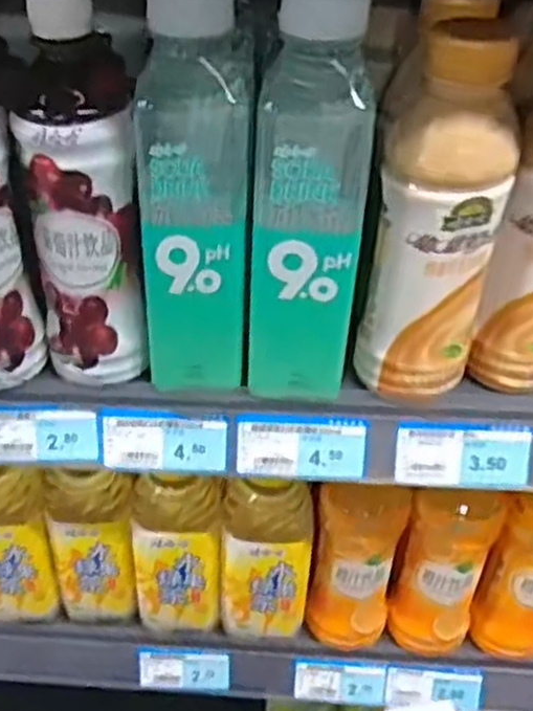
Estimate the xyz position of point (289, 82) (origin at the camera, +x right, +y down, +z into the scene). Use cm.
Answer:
(0.9, -12.6, 40.1)

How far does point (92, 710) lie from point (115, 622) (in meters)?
0.291

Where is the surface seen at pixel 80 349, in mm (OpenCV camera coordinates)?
(-113, -4, 481)

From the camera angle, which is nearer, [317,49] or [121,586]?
[317,49]

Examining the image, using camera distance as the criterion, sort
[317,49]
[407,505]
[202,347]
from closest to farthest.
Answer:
1. [317,49]
2. [202,347]
3. [407,505]

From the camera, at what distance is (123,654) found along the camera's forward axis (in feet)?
2.220

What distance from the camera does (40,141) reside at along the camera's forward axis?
414 millimetres

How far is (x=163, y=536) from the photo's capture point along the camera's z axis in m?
0.582

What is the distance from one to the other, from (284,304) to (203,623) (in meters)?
0.322

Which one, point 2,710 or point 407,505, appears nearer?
point 407,505

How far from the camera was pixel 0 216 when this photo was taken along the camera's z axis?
1.466ft

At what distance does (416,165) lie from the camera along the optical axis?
1.383 ft

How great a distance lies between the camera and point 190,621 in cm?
64.7

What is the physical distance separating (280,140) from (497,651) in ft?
1.552

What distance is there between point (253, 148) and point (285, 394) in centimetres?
15.1

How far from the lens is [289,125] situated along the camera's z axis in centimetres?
40.6

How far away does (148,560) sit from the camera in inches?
23.73

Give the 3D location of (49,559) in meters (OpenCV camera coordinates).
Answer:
(-0.176, 0.165, 0.622)

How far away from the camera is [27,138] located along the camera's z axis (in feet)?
1.366

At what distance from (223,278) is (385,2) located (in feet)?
0.795

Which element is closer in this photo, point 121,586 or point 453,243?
point 453,243

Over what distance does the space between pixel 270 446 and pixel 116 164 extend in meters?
0.187

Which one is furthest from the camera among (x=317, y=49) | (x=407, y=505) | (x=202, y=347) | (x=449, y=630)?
(x=449, y=630)
